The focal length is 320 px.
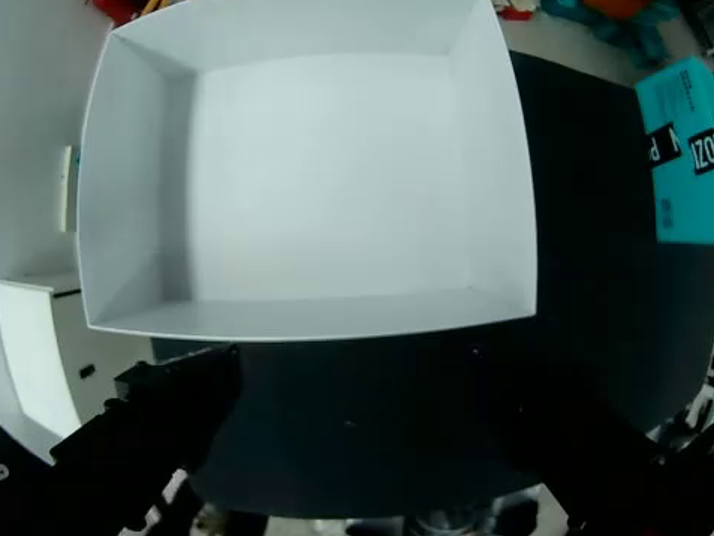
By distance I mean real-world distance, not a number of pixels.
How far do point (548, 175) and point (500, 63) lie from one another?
19.6 centimetres

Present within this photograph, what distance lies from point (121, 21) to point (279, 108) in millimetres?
1382

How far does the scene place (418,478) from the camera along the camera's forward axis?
37.8 centimetres

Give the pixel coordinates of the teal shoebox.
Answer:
(696, 157)

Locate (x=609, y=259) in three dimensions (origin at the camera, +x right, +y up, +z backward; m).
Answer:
(0.370, 0.002, -0.354)

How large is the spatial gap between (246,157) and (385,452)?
40.9 cm

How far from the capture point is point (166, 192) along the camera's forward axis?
1.085 feet

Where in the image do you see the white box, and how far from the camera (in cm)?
(135, 187), 27.9 cm

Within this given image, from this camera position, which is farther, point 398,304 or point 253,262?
point 253,262

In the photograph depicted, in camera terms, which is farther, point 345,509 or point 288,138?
point 345,509

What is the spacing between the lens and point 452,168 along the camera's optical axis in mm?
337

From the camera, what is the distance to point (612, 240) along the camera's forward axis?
352 millimetres

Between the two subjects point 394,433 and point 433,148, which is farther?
point 394,433

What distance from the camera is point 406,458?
373mm

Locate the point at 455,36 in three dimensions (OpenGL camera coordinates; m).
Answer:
(0.114, 0.257, -0.274)

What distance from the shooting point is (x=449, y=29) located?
260mm

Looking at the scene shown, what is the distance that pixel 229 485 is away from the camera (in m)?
0.376

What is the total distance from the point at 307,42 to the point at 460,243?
290 mm

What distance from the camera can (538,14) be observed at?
1.019 metres
